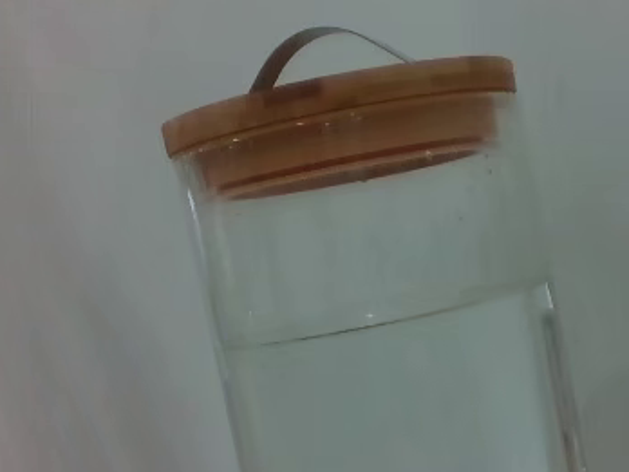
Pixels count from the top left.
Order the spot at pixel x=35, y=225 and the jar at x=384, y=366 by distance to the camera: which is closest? jar at x=384, y=366
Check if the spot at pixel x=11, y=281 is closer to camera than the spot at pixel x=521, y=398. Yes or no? No
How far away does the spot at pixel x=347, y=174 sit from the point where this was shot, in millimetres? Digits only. 412
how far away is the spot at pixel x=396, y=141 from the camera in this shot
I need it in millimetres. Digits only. 410
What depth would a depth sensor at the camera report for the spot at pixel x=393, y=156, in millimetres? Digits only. 411
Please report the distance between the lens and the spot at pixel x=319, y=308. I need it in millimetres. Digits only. 422
